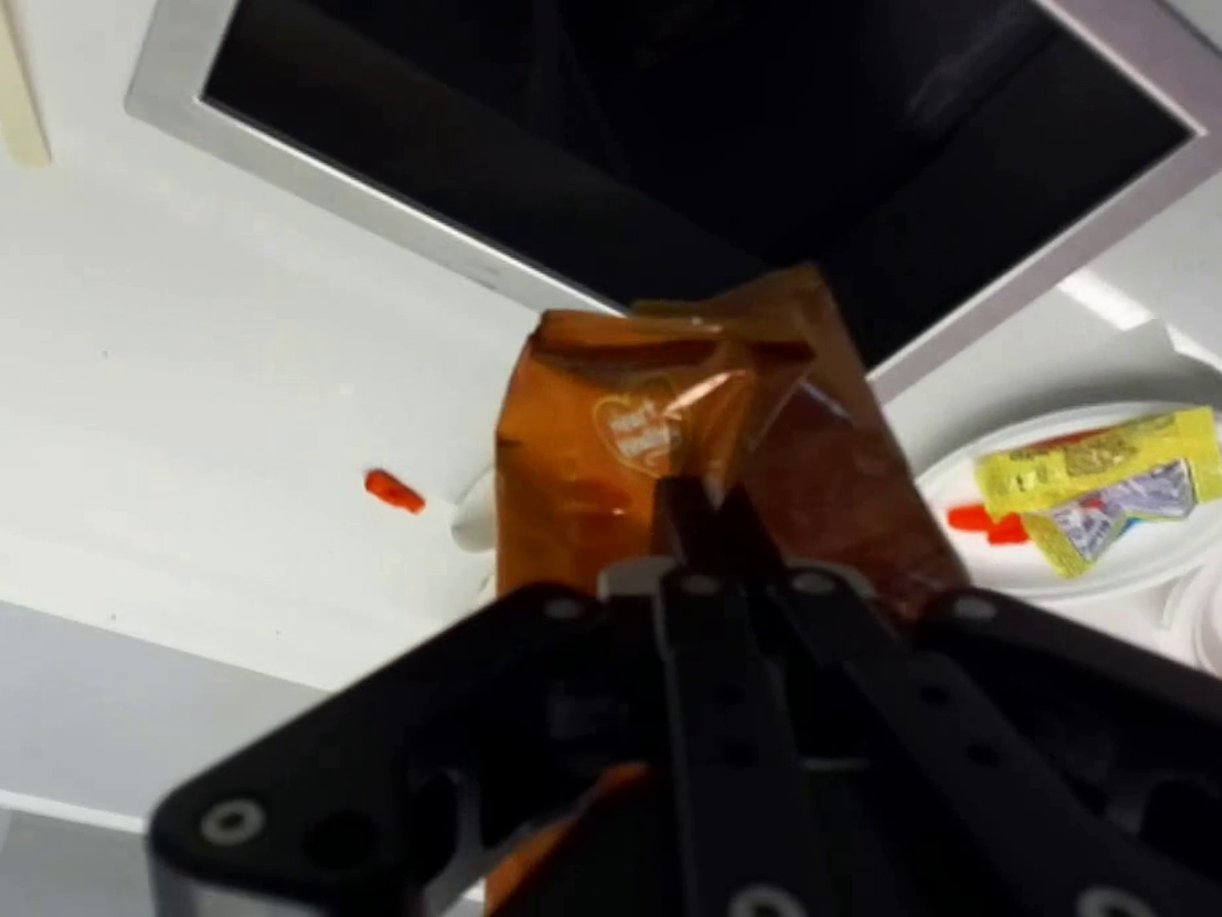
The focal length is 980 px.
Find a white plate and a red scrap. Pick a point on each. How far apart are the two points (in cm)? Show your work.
White plate: at (1178, 546), depth ≈ 42.3 cm
Red scrap: at (394, 490), depth ≈ 43.7 cm
Offset across the image ≈ 34.1 cm
Depth offset = 43.7 - 42.3 = 1.4 cm
Total distance = sqrt(offset across the image^2 + depth offset^2) = sqrt(34.1^2 + 1.4^2) = 34.1 cm
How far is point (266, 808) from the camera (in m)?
0.09
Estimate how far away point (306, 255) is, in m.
0.34
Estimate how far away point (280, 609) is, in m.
0.53
